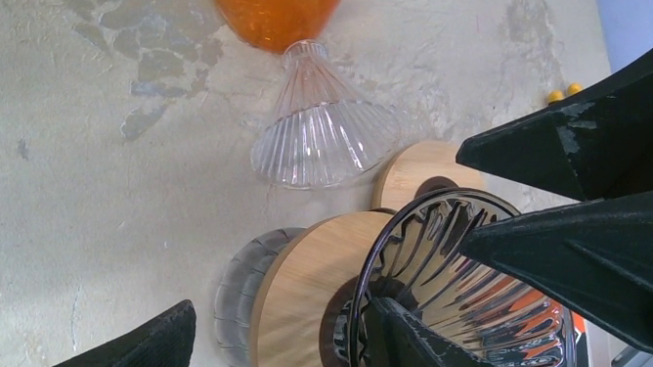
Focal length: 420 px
Check the distance from my fingertips to the orange carafe.
A) 6.3 centimetres
B) 20.8 centimetres
C) 37.7 centimetres
D) 11.4 centimetres
Answer: B) 20.8 centimetres
